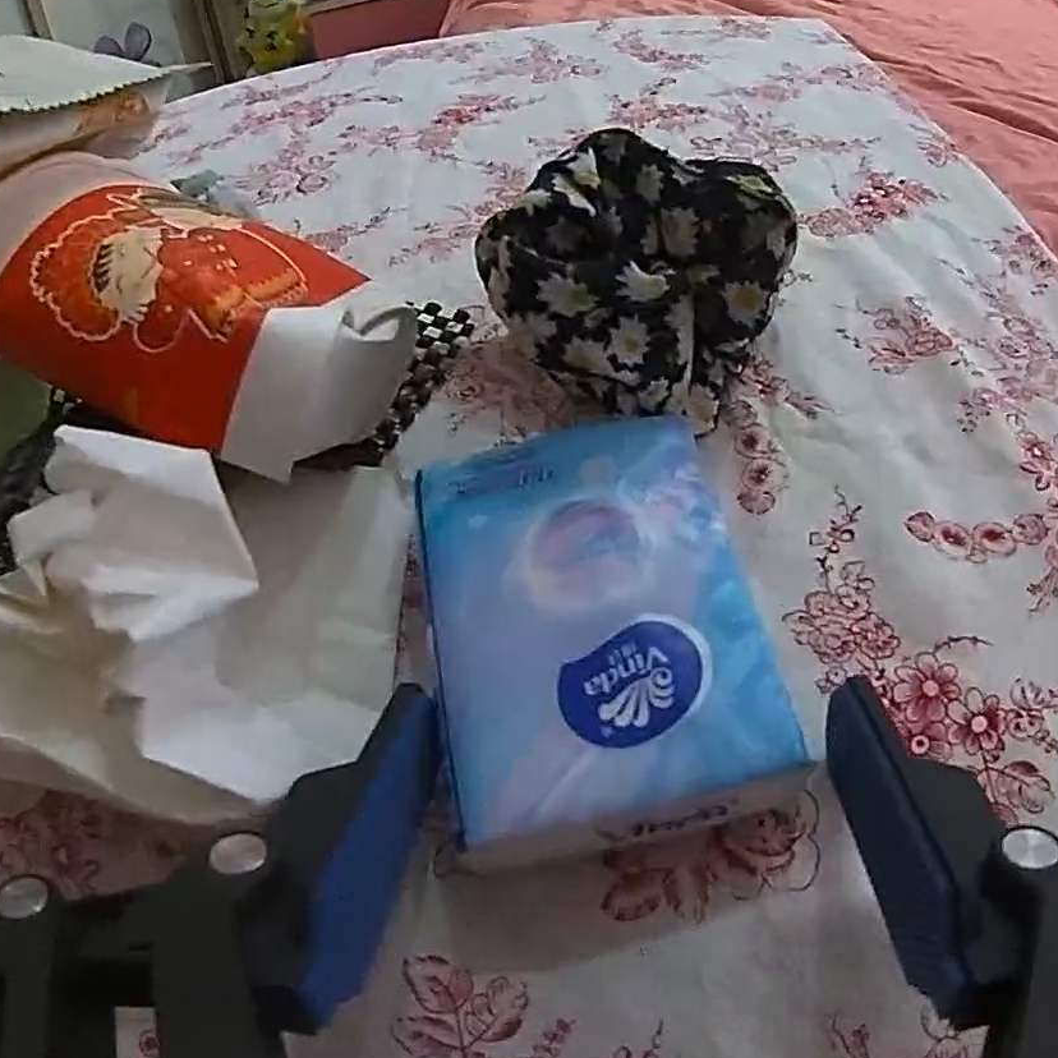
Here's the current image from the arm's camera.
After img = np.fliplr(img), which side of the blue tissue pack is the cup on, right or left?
Right.
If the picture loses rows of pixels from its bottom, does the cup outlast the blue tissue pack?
Yes.
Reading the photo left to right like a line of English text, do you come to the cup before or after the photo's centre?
Before.
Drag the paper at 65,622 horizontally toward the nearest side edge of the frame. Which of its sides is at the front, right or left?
Left.
